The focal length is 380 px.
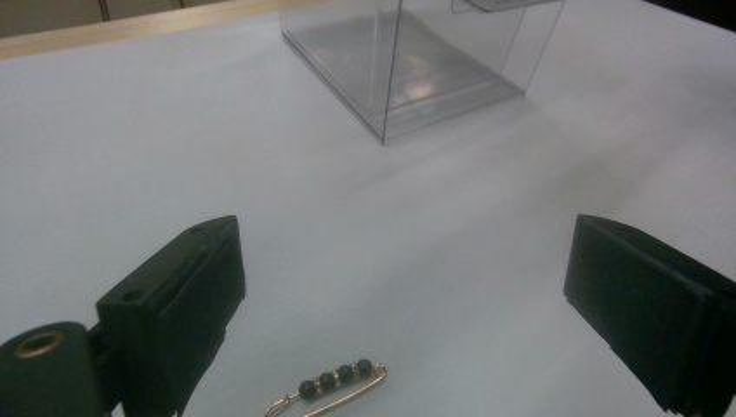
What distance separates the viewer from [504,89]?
13.20 inches

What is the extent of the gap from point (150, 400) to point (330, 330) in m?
0.129

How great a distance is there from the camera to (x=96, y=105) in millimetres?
284

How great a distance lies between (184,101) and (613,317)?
31.0 cm

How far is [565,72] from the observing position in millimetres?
371

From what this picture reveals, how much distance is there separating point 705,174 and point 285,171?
315 millimetres

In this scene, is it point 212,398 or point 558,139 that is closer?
point 212,398

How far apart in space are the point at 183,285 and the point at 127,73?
0.324 metres

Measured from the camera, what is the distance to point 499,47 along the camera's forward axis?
294 mm

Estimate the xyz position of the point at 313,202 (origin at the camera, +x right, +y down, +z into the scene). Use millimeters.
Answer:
(-35, -4, 238)

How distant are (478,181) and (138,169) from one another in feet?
0.747

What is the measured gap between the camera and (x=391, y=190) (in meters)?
0.251

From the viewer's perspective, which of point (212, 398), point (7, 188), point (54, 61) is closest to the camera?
point (212, 398)

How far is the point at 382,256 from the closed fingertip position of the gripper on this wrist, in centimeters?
10.5

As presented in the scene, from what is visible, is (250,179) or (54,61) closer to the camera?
(250,179)

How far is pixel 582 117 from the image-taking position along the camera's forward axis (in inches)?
12.69

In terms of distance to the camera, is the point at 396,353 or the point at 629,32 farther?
the point at 629,32

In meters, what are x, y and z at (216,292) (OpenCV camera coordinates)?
(-0.032, 0.017, 0.078)

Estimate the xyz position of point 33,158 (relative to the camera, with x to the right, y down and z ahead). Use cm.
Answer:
(-21.8, -3.3, 24.4)

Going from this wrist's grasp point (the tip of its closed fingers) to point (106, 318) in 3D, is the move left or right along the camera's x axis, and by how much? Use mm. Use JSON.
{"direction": "left", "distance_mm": 51}

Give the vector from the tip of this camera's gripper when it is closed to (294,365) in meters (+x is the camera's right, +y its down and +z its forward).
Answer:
(-0.044, 0.065, 0.061)

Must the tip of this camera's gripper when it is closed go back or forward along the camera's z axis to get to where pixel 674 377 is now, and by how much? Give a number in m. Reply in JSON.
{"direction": "back", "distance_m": 0.048}

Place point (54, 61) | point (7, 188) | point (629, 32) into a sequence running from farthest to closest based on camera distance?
point (629, 32) > point (54, 61) > point (7, 188)

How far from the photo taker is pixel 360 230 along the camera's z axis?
22.7 centimetres

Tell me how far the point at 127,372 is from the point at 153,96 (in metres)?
0.292

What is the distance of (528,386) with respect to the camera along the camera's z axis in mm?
177

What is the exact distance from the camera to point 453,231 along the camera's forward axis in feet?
0.761
